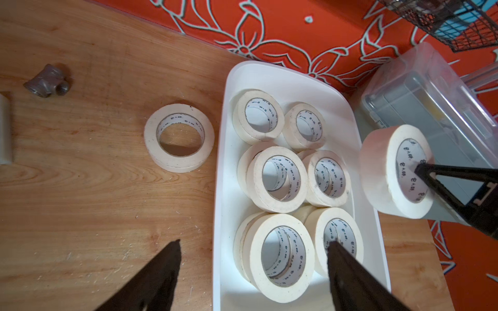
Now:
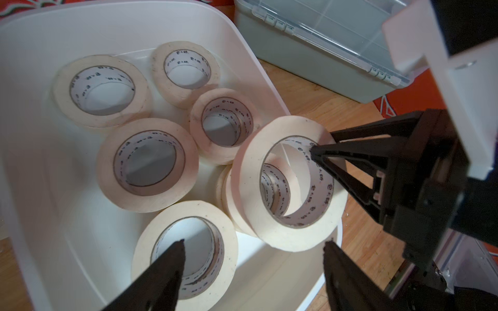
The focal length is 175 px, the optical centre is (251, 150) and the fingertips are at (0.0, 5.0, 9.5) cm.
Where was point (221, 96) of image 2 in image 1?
[331, 158]
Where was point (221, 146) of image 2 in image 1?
[321, 192]
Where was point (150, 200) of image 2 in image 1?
[275, 202]
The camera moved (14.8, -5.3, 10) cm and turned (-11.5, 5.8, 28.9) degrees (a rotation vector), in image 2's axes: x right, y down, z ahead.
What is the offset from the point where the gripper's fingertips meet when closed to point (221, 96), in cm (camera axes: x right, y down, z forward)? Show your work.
Same point in image 1: (331, 158)
Lens distortion: small
Without the rotation = (331, 158) rotated by (11.5, -5.8, -28.9) degrees = (299, 89)
Parallax in x = 299 - 221 = 78 px
Pixels from centre = 299 - 251 = 48 px
Depth = (focal length * move right - pixels from centre * move ahead) / parallax = (175 * 14.8 - 48 * 10) / 78 = (2590 - 480) / 78 = 2110 / 78 = 27.1 cm
Right of the camera ≈ -4.6 cm
Down from the camera ≈ -7.8 cm
Offset = (right, down, depth) - fingertips = (-4.6, -7.8, 27.1) - (0.0, 5.0, 9.5) = (-4.6, -12.8, 17.6) cm
If I closed now, would that point be between the fingertips? no
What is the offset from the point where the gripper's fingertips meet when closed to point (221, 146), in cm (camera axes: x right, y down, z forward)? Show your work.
Same point in image 1: (321, 192)
Lens distortion: small
Without the rotation = (321, 192) rotated by (11.5, -5.8, -28.9) degrees = (304, 124)
Parallax in x = 304 - 221 = 83 px
Pixels from centre = 304 - 251 = 53 px
Depth = (focal length * move right - pixels from centre * move ahead) / parallax = (175 * 14.8 - 53 * 10) / 83 = (2590 - 530) / 83 = 2060 / 83 = 24.8 cm
Right of the camera = (x - centre x) * depth / focal length = (221 - 251) * 24.8 / 175 = -4.3 cm
Down from the camera = (y - centre y) * depth / focal length = (146 - 150) * 24.8 / 175 = -0.6 cm
Offset = (right, down, depth) - fingertips = (-4.3, -0.6, 24.8) - (0.0, 5.0, 9.5) = (-4.3, -5.6, 15.3) cm
If I closed now, would that point be between the fingertips? no
